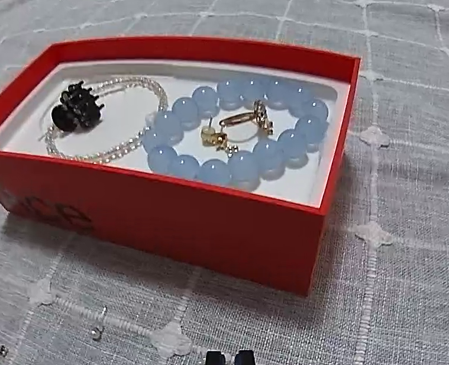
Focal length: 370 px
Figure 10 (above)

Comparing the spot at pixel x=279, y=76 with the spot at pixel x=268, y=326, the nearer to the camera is the spot at pixel x=268, y=326.
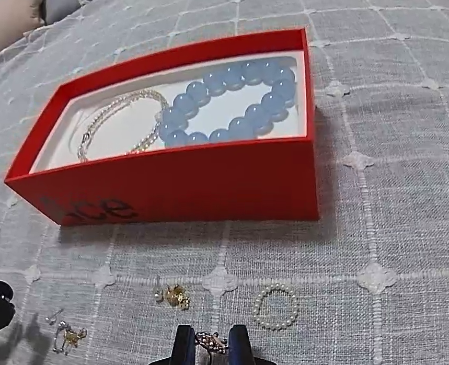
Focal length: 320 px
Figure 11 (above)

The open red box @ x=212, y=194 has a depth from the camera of 15.0 centimeters.
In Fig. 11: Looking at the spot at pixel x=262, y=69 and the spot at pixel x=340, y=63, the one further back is the spot at pixel x=340, y=63.
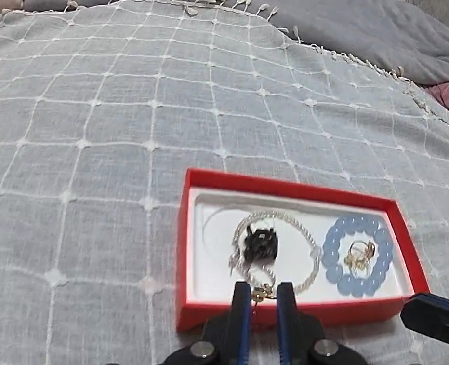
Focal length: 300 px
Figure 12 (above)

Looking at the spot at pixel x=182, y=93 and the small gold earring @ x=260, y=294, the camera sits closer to the small gold earring @ x=260, y=294.
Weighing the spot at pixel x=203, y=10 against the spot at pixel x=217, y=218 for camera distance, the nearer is the spot at pixel x=217, y=218.
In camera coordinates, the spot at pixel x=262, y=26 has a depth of 56.4 centimeters.
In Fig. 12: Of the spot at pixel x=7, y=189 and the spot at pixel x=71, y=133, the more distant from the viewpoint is the spot at pixel x=71, y=133.
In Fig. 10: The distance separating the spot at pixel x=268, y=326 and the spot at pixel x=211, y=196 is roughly 5.9 centimeters.
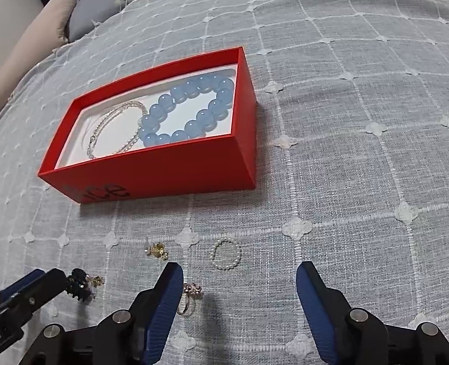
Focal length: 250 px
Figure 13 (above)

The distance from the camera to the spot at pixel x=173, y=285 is 10.1 centimeters.
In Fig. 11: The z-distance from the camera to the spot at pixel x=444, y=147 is 15.6 centimeters.
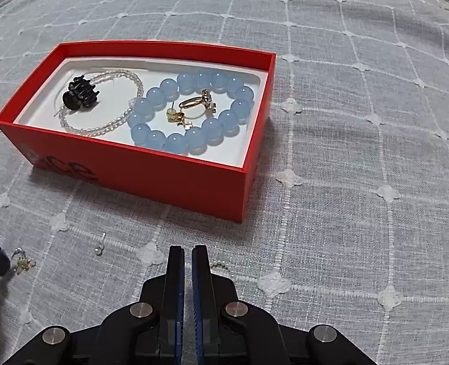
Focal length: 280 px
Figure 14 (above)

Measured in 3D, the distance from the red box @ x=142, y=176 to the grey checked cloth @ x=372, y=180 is 14.9 centimeters.
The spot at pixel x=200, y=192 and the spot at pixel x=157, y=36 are 21.9 centimeters apart.
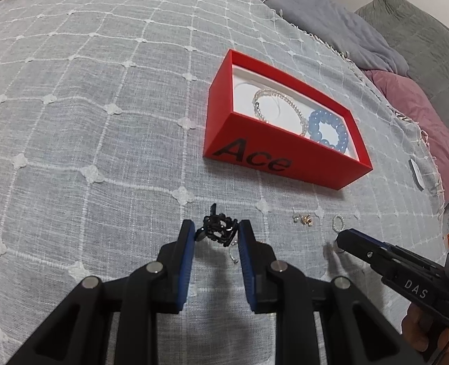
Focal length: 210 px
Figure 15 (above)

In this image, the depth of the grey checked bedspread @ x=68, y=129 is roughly 13.9 centimeters.
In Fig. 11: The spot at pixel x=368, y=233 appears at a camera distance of 14.0 centimeters.
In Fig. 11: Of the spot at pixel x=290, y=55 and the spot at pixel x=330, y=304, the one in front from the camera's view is the spot at pixel x=330, y=304.
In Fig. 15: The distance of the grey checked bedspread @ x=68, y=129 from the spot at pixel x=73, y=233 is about 8.8 centimeters.
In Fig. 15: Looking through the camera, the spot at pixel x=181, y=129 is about 18.4 centimeters away.
